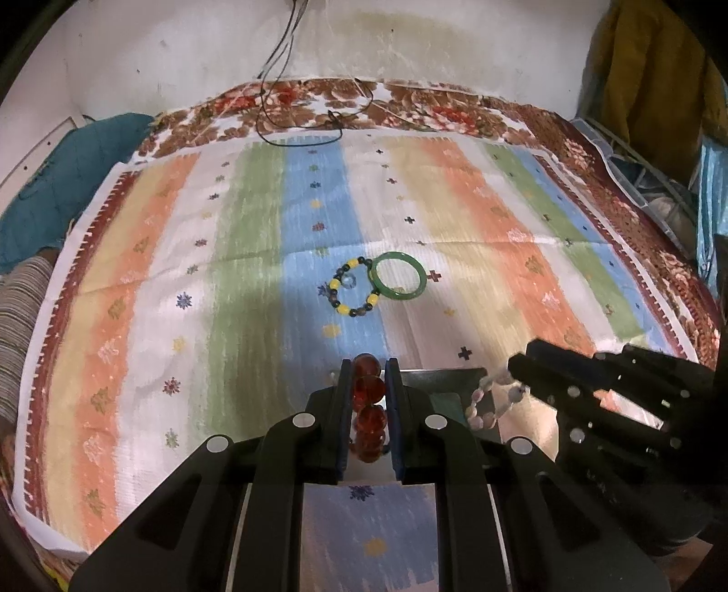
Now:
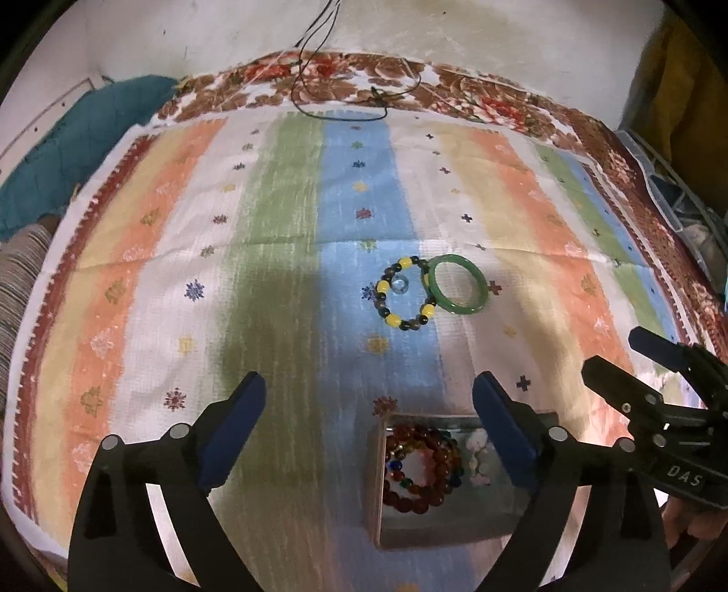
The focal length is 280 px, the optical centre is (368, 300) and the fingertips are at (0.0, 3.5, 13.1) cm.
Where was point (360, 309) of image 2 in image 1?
[316, 303]
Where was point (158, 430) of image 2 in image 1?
[157, 414]
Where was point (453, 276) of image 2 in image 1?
[395, 269]
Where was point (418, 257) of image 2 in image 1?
[364, 257]
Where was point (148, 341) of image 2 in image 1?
[147, 345]
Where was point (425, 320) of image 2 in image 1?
[370, 307]
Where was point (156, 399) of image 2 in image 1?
[156, 389]
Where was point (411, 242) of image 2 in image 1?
[358, 245]
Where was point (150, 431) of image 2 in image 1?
[151, 416]
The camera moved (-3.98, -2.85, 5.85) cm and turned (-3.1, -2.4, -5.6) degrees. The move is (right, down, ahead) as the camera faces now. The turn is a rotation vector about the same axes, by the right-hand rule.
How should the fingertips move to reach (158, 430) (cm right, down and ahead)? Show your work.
Same point in image 1: (157, 414)
Lens distortion: too large to triangulate
Estimated depth ≈ 17.8 cm
Right of the camera ≈ -18.9 cm
Down from the camera ≈ 11.6 cm
Offset = (right, down, depth) - fingertips = (-18.9, 11.6, 17.8) - (0.0, 3.5, 13.1) = (-18.9, 8.1, 4.7) cm
If I closed now, would that point be between the fingertips? no
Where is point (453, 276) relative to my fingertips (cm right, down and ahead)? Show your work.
Same point in image 1: (395, 269)
Lens distortion: too large to triangulate
Estimated depth ≈ 30.6 cm
Right of the camera ≈ 9.6 cm
Down from the camera ≈ -2.8 cm
Offset = (right, down, depth) - fingertips = (9.6, -2.8, 30.6) - (0.0, 3.5, 13.1) = (9.6, -6.3, 17.5) cm
If I closed now, would that point be between the fingertips? no
